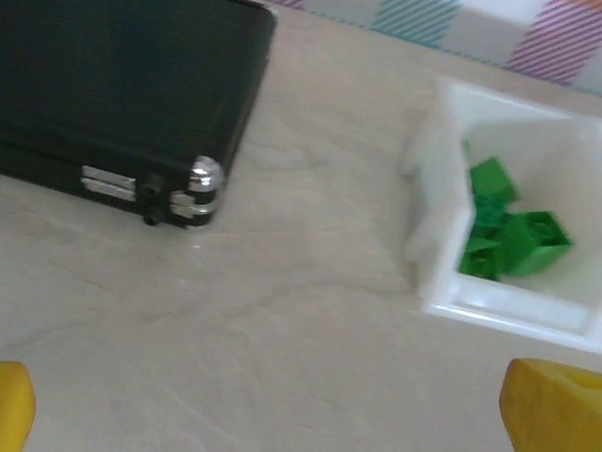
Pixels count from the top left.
<question>What's the range from the camera to the spot at (387,18)? Tell me briefly.</question>
<answer>56.0 centimeters, roughly.</answer>
<question>the depth at the spot at (8,303)? Tell me briefly.</question>
<answer>Approximately 25.4 centimeters.</answer>
<question>How far off is the spot at (93,142) from whoever took this picture? Tell me briefly.</question>
<answer>25.9 centimeters, roughly.</answer>
<question>What's the range from the camera to the spot at (267,24)? Tell me briefly.</question>
<answer>36.7 centimeters.</answer>
<question>Distance of the spot at (461,257) from the lens? Tell me briefly.</question>
<answer>About 33.2 centimeters from the camera.</answer>
<question>Work out how far the spot at (326,226) is from the camera's viewpoint. Tell me briefly.</question>
<answer>Approximately 35.1 centimeters.</answer>
